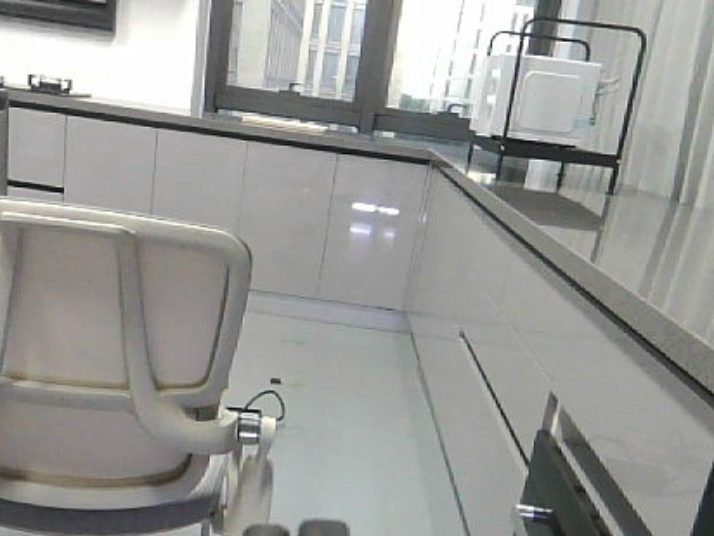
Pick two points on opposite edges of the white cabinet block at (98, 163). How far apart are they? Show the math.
Real span ≈ 38.4 cm
Endpoints: (66, 160), (152, 169)
Span in pixels = √((152 − 66)² + (169 − 160)²) = 86 px
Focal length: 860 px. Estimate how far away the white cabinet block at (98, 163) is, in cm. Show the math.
Depth = focal length × real span / span in pixels = 860 × 38.4 / 86 = 384.0 cm
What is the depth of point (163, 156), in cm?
379.4
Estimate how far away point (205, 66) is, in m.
4.29
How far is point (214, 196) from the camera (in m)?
3.85
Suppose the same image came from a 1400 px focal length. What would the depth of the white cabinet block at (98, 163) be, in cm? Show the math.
Depth = focal length × real span / span in pixels = 1400 × 38.4 / 86 = 625.1 cm
